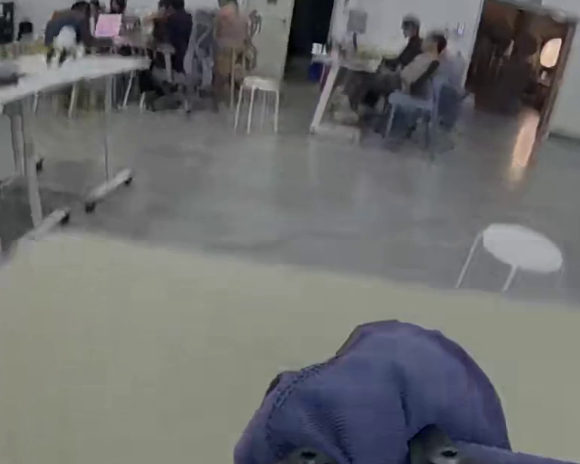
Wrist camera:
Need depth of the point at column 362, row 23 from the camera.
Answer: Around 573 cm.
So how far is the point at column 560, row 362 from the point at column 365, row 309?
Answer: Around 47 cm.
Looking at this photo, what's the depth of the point at column 563, row 24?
Answer: Around 542 cm.
How far into the scene is the point at column 47, row 156, counting from the camera?
Answer: Around 298 cm.
Camera-to-point at column 217, row 139 range?
Answer: Around 364 cm.
